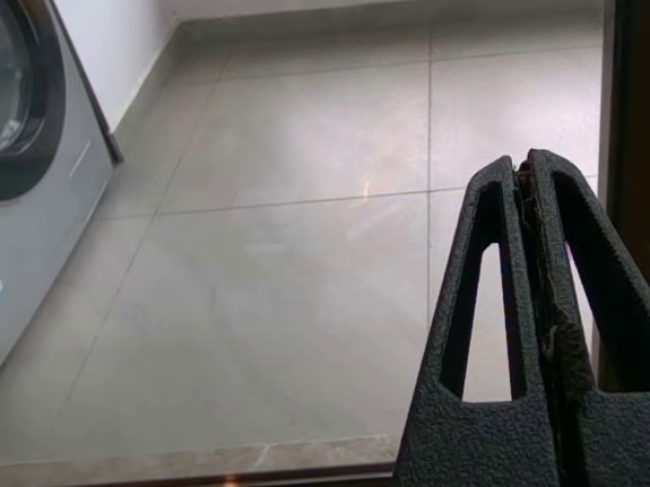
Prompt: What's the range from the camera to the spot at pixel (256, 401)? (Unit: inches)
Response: 48.6 in or so.

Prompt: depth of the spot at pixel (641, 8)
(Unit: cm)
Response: Estimated at 47.7 cm.

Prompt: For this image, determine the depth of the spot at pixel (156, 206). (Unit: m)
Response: About 1.603 m.

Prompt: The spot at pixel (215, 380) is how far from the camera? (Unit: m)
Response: Estimated at 1.276 m.

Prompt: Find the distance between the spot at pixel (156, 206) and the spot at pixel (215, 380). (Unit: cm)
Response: I'd say 47.6 cm.

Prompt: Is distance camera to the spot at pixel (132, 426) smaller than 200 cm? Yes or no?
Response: yes

